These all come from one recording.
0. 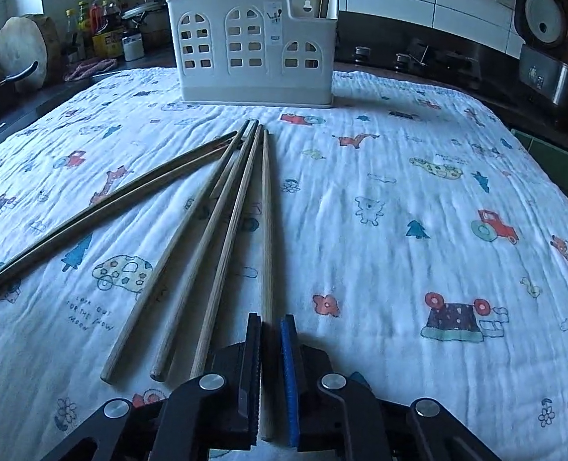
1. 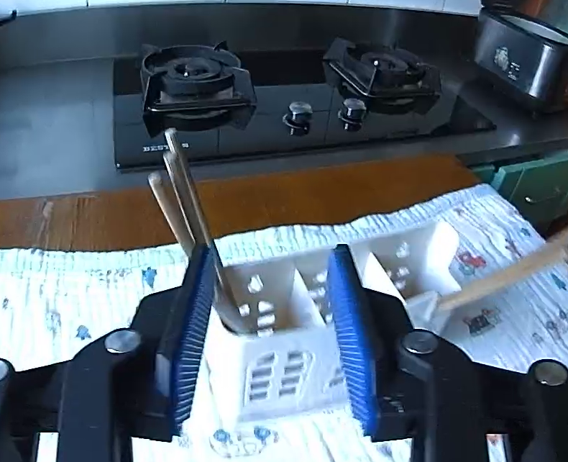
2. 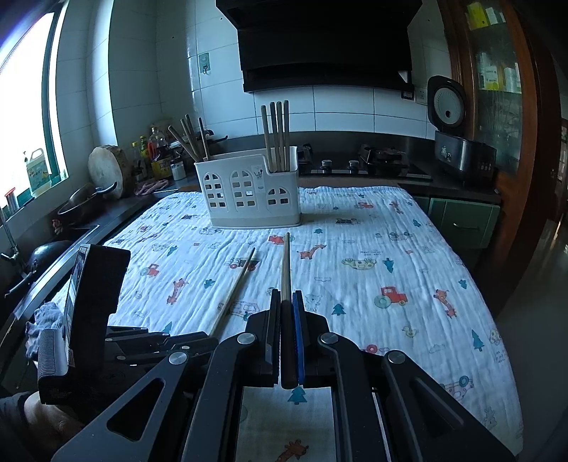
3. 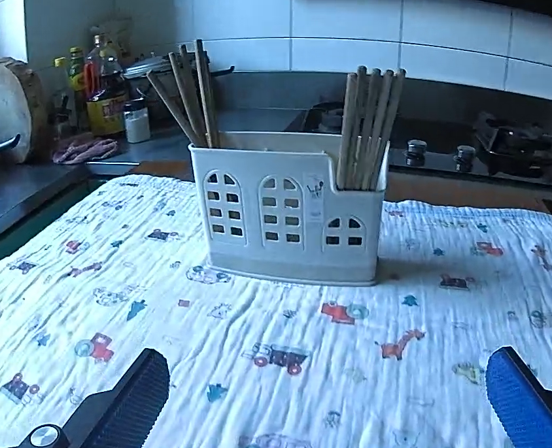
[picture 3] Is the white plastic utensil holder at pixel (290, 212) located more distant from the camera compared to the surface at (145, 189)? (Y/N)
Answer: N
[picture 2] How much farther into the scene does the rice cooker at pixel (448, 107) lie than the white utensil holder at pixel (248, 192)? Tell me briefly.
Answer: Approximately 0.317 m.
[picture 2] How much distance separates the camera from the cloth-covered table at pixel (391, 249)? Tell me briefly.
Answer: Estimated at 0.327 m.
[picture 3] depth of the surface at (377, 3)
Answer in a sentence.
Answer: The surface at (377, 3) sits about 1.024 m away.
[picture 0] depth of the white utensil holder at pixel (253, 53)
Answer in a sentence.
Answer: The camera is 0.299 m from the white utensil holder at pixel (253, 53).
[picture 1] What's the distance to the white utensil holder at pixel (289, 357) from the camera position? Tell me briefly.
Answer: 0.282 m, roughly.
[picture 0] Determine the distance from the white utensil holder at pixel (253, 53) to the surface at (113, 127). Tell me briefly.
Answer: ~0.180 m
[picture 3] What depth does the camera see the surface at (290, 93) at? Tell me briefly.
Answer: Estimated at 1.201 m.
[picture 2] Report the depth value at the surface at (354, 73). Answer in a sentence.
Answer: The camera is 0.822 m from the surface at (354, 73).
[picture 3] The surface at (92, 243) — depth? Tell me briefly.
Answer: Roughly 0.525 m from the viewpoint.
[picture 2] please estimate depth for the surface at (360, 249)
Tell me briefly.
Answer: Somewhere near 0.333 m.
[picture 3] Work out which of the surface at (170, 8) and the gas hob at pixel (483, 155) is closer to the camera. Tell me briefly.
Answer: the gas hob at pixel (483, 155)
